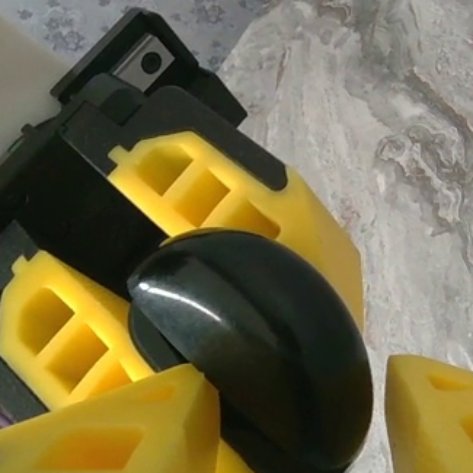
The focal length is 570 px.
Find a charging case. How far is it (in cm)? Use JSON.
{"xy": [258, 358], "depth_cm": 8.0}
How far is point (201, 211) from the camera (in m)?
0.131
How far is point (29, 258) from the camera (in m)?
0.131
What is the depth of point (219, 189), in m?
0.132
